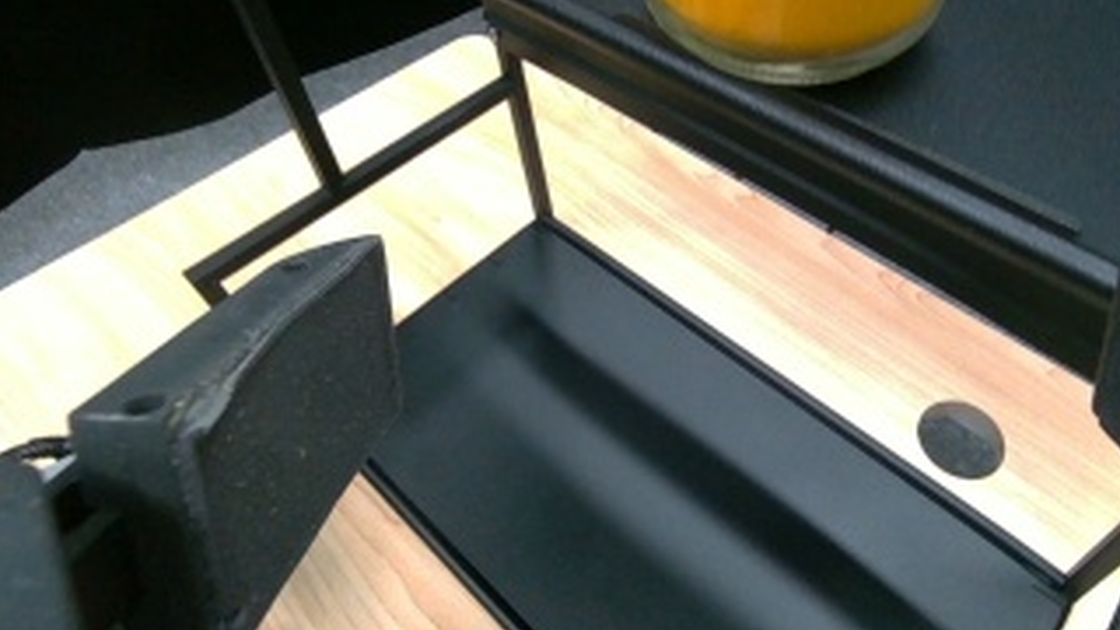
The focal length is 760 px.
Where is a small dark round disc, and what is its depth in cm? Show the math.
Location: (960, 435)
Edge pixels: (918, 439), (1002, 439)
Size in pixels = 1002 - 918 = 84 px
True size ~ 4.7 cm
Depth = focal length * true size / size in pixels = 760 * 4.7 / 84 = 42.5 cm
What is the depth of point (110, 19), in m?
1.083
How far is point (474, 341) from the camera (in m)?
0.447
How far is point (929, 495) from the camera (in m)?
0.383
